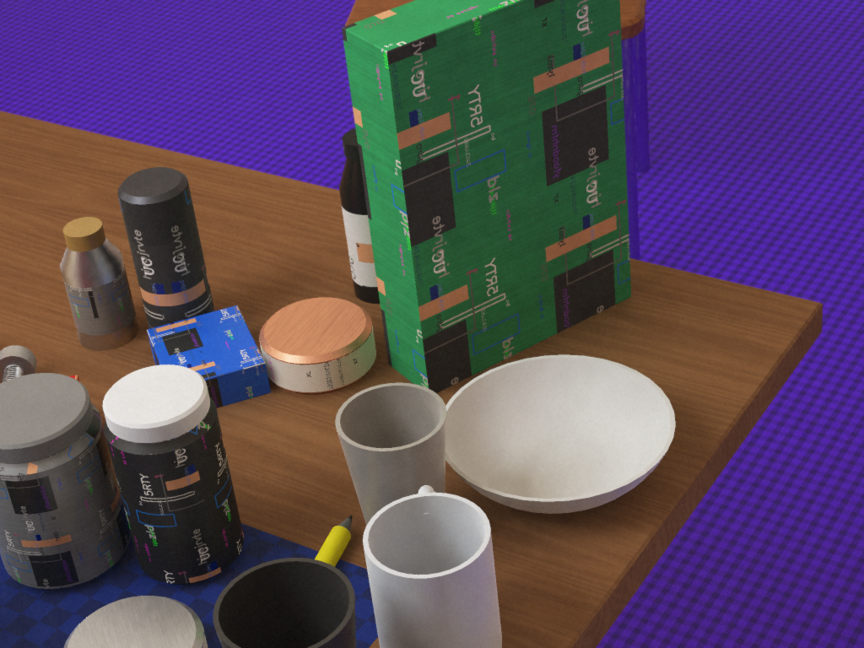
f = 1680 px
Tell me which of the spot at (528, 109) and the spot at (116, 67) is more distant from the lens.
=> My answer is the spot at (116, 67).
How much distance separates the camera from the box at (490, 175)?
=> Around 117 cm.
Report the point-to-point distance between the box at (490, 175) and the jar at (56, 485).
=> About 36 cm.
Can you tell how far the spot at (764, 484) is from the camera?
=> Depth: 224 cm.
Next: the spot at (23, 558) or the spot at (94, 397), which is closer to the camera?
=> The nearer one is the spot at (23, 558).
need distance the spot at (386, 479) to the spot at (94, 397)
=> It's about 32 cm.
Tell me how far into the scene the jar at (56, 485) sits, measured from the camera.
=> 104 cm, roughly.
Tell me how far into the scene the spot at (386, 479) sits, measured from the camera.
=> Around 104 cm.
